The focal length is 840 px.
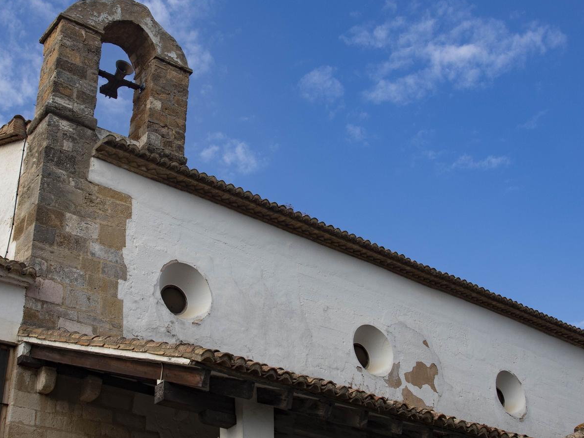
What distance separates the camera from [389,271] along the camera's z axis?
38.2ft

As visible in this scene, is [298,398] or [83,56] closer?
[298,398]

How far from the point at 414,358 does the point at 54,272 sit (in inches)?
205

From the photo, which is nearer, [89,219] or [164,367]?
[164,367]

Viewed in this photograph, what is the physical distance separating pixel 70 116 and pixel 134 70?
2.05m

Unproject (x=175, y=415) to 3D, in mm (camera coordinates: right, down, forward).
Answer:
(-1172, 1981, 8407)

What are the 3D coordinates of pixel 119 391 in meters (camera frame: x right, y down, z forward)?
(-1.65, 1.65, 7.95)

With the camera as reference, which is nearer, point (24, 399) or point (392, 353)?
point (24, 399)

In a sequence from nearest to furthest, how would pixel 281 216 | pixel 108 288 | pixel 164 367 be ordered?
pixel 164 367
pixel 108 288
pixel 281 216

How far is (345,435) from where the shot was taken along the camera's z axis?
318 inches

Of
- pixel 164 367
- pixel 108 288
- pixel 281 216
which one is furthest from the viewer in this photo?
pixel 281 216

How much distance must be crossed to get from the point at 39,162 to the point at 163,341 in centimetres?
232

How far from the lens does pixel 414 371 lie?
11099mm

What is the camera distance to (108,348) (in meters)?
6.75

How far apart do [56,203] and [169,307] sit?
1.69 meters

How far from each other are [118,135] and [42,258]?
1943 mm

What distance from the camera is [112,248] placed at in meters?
8.68

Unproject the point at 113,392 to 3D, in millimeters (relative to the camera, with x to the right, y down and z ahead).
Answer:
(-1697, 1655, 7918)

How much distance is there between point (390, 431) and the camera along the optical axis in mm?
7845

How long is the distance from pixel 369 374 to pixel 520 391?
3340mm

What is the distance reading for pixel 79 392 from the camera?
7633mm

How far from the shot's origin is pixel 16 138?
30.6ft

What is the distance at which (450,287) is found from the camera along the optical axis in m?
12.2
